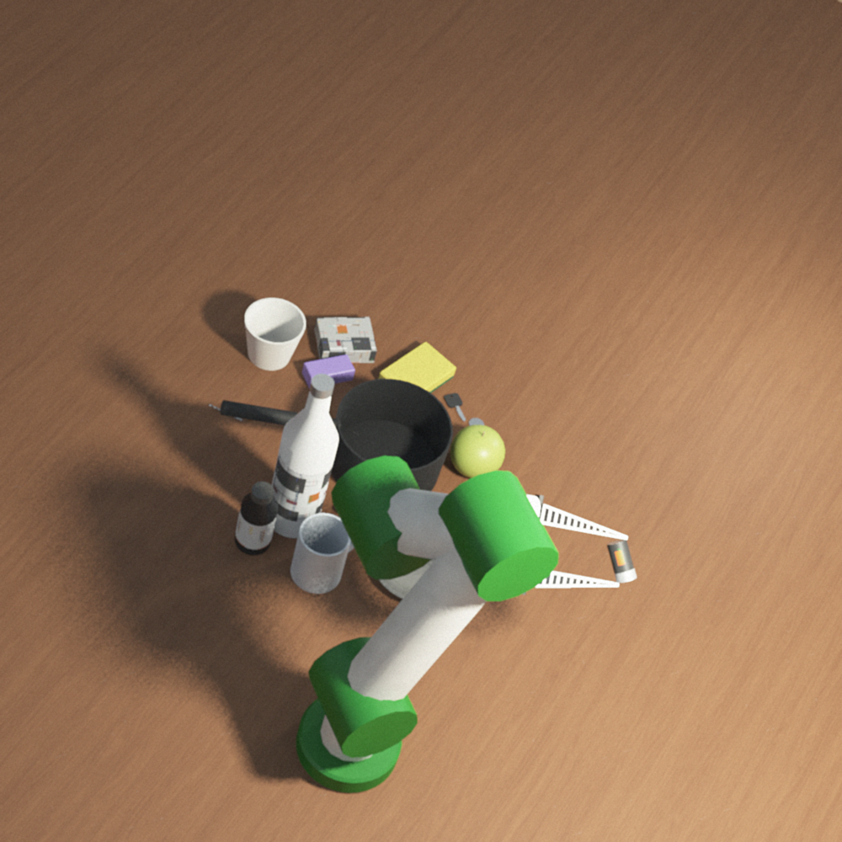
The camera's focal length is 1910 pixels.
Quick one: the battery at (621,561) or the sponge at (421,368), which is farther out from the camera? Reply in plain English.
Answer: Looks like the sponge.
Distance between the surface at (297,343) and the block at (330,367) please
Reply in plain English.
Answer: Around 0.06 m.
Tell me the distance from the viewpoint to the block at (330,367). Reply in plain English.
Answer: 2.88 m, roughly.
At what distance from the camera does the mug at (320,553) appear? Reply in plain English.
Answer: Around 2.58 m.
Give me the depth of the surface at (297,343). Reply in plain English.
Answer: I'd say 2.86 m.
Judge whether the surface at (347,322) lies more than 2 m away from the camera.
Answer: yes
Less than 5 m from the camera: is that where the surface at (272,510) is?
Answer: yes
